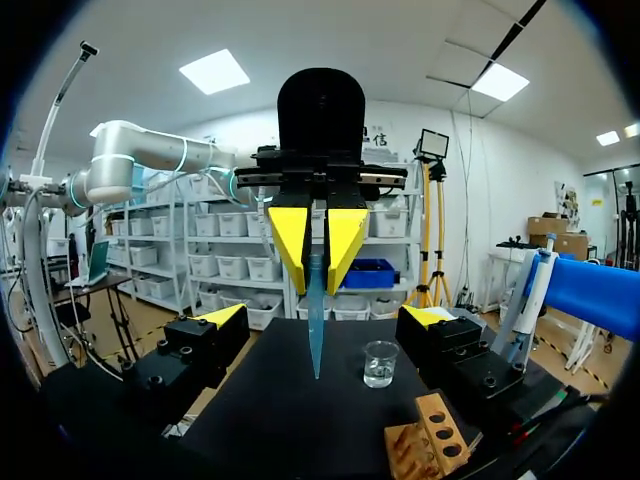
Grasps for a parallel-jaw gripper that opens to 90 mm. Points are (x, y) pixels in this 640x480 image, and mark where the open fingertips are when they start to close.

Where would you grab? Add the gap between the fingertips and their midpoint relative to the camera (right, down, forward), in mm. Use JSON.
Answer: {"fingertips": [[359, 360], [402, 363]], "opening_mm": 86, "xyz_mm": [109, 249, 343]}

